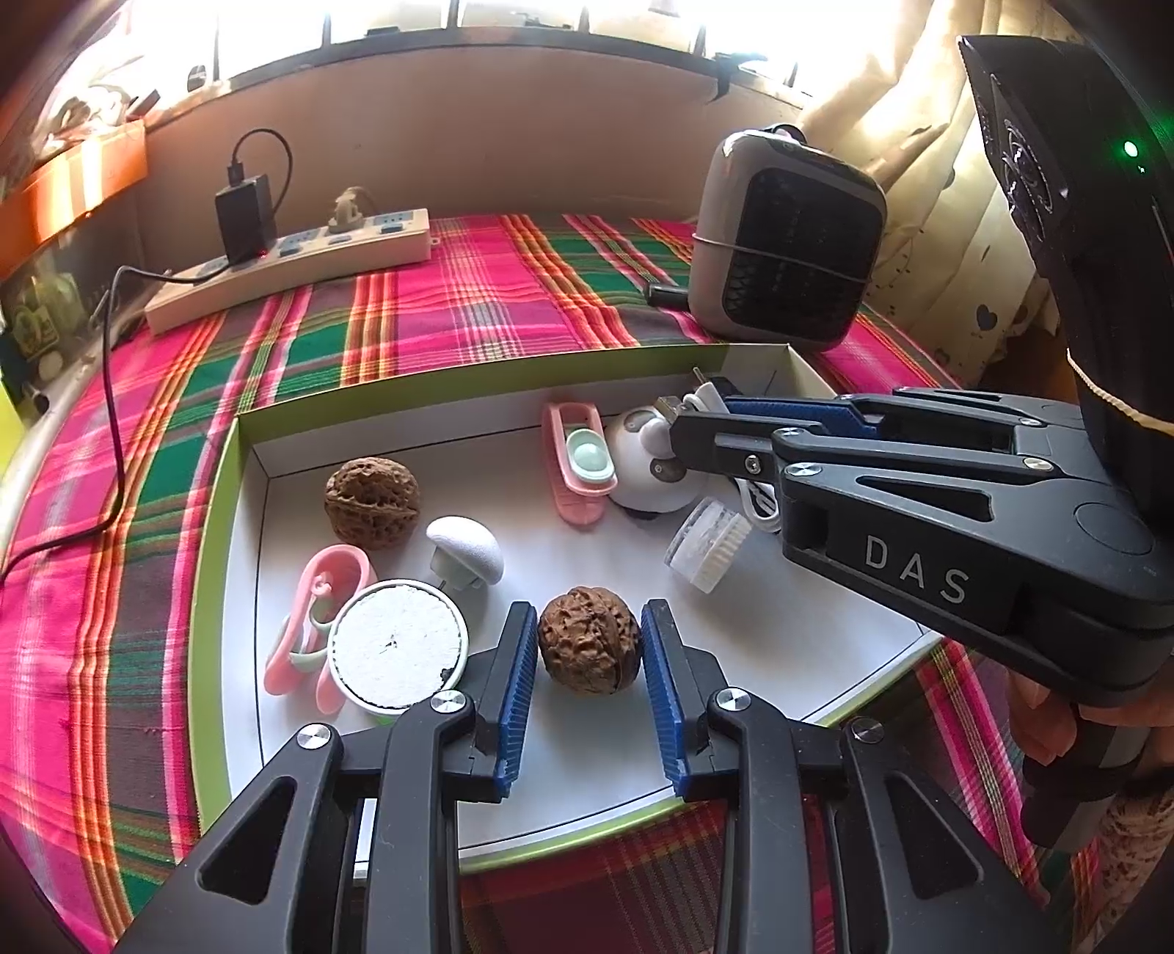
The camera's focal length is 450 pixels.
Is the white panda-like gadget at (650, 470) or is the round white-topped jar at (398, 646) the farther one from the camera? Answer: The white panda-like gadget, I'd say.
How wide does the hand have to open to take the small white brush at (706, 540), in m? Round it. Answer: roughly 0.02 metres
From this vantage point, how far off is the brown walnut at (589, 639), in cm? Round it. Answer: I'd say 11 centimetres.
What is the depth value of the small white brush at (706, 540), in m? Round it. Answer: Maybe 0.13 metres.
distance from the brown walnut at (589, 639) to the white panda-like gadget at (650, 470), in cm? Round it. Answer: I'd say 7 centimetres.
